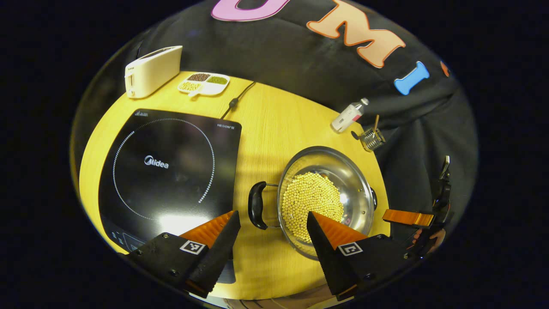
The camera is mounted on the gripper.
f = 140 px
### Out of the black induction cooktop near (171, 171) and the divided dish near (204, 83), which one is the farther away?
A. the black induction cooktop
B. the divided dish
B

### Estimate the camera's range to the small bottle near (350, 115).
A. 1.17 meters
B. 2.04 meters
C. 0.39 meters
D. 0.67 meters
C

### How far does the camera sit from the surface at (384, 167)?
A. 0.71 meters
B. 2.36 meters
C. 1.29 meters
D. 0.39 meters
A

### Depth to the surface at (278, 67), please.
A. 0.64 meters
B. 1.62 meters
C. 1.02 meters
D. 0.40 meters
D

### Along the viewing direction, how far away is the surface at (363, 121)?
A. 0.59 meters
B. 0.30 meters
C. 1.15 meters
A

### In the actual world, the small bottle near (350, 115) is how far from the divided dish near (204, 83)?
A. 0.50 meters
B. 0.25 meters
A

